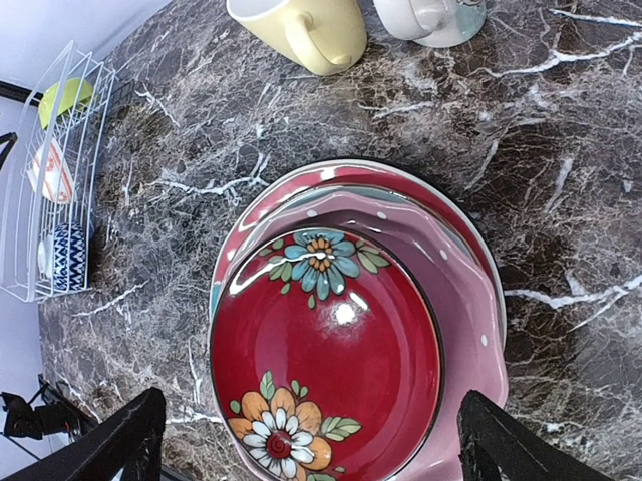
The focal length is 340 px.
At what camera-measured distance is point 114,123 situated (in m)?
0.475

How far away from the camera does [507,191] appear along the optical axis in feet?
0.651

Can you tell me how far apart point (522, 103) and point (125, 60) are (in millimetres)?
609

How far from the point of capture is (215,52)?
0.360 meters

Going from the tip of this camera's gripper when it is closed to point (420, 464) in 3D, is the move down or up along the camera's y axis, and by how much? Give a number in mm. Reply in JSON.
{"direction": "down", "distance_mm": 65}

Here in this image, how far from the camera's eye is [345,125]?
0.263 m

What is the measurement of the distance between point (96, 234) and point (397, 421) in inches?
19.65

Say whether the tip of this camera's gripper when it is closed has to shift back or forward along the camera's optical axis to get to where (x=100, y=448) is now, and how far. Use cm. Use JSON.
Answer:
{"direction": "back", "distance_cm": 3.6}

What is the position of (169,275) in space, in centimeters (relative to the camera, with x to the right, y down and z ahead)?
(-15.8, 3.7, 35.7)

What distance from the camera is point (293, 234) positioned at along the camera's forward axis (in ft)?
0.674

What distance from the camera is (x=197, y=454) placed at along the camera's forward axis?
0.318m

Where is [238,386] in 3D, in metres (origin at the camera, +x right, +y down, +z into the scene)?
(-0.050, 0.099, 0.216)

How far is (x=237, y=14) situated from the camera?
196mm

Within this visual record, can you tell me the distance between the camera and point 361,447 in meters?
0.164

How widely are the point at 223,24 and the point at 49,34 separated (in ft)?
1.550

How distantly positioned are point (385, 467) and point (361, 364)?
2.31 inches

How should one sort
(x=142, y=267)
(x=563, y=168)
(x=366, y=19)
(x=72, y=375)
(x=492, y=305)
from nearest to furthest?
(x=492, y=305), (x=563, y=168), (x=366, y=19), (x=142, y=267), (x=72, y=375)

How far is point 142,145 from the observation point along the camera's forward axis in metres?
0.416

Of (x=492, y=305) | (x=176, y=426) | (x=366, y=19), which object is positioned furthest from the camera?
(x=176, y=426)

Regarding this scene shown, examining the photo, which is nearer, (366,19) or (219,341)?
(219,341)

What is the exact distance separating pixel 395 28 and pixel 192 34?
368 mm

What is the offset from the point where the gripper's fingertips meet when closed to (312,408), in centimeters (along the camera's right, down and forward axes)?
(0.0, 4.7, 9.4)

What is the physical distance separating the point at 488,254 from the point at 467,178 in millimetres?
66

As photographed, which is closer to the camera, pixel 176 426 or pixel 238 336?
pixel 238 336

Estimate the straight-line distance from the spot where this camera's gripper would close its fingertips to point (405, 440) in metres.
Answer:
0.085

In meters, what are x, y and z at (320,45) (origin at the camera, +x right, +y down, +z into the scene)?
(0.006, -0.139, 0.217)

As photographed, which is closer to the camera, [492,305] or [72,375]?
[492,305]
